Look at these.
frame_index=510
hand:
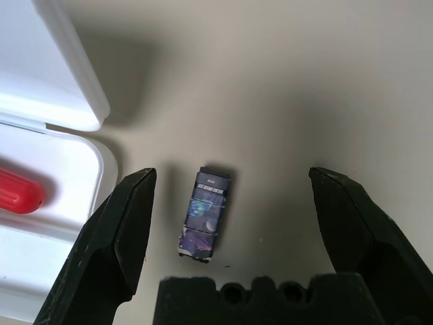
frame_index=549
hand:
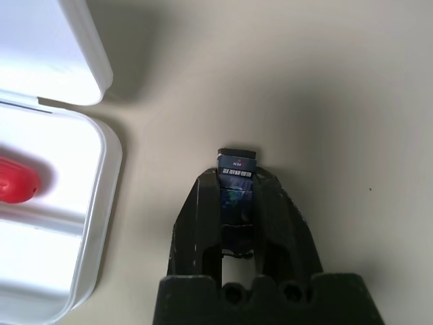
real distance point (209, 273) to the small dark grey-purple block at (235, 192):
40 mm.
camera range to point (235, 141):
118 mm.
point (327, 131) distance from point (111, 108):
97 mm.
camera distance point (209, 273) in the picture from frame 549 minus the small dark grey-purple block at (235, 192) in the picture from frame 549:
-33 mm.
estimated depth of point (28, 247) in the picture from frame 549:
116 mm.
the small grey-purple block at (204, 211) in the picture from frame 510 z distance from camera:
122 mm.
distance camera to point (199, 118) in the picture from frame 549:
118 mm.
